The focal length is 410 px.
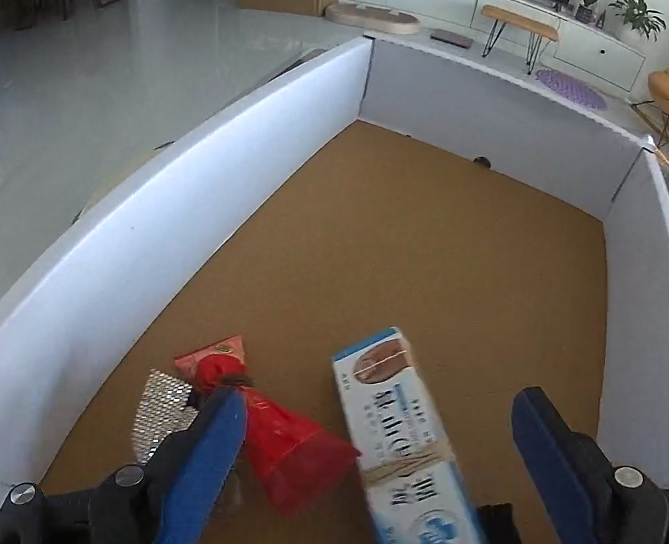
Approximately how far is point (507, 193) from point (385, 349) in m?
0.240

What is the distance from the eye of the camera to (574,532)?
5.9 centimetres

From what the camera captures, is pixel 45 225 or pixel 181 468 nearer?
pixel 181 468

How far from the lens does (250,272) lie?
281 mm

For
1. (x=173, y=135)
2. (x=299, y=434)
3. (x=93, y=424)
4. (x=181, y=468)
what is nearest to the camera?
(x=181, y=468)

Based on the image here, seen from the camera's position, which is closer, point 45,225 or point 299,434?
point 299,434

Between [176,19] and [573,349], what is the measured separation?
317.2 cm

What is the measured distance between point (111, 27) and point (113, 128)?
1.797 m

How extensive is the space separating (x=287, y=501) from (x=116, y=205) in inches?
6.67

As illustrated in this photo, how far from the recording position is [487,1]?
6.981ft

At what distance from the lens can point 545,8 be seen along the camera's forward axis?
2.034 meters

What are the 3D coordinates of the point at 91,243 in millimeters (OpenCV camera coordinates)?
(-124, -15, 183)

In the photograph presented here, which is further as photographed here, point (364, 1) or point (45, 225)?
point (364, 1)

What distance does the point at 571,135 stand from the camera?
1.077 feet

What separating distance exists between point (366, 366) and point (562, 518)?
14.9 cm

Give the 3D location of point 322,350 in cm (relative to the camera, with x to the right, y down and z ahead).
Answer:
(-0.7, 4.7, 24.6)

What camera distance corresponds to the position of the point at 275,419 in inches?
7.17

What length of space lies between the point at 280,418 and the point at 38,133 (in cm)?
203.4

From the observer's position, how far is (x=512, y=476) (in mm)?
198

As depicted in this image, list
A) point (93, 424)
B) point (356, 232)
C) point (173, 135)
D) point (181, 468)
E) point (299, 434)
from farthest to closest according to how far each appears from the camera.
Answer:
1. point (173, 135)
2. point (356, 232)
3. point (93, 424)
4. point (299, 434)
5. point (181, 468)

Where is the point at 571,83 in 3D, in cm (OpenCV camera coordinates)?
(149.1, -124.2, 212.4)

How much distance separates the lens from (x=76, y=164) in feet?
4.398

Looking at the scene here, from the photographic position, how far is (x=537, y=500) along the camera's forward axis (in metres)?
0.187
